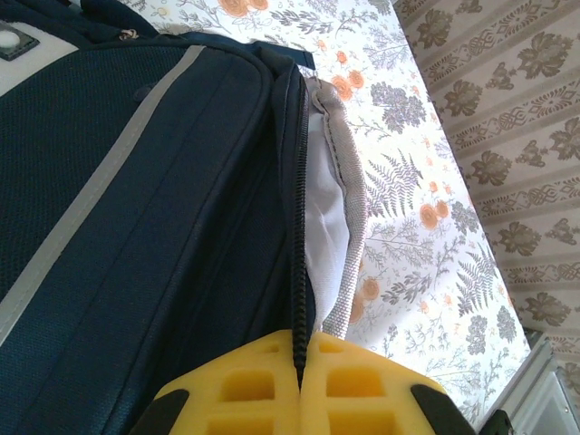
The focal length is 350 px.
Between pixel x=462, y=305 and pixel x=468, y=296, how far is it? [cm] A rough figure will do. Don't use digits.
Two centimetres
How far does the camera sit from pixel x=468, y=296? [cm] A rough figure will do. Don't use digits.
Fifty-six centimetres
dist pixel x=451, y=91 to pixel x=344, y=77? [cm] A rough figure will do. Don't use digits.
Twenty-seven centimetres
Quick one: how much further out is pixel x=451, y=91 than pixel x=462, y=305? [cm] A rough figure will do. Don't use digits.
Eleven centimetres
Does the gap between the lens and pixel x=259, y=309 exceed 20 centimetres? Return a boolean.
False
Measure pixel x=438, y=355 to pixel x=259, y=309, straight line. [cm] A rough figure will do. Don't use digits.
Forty-seven centimetres
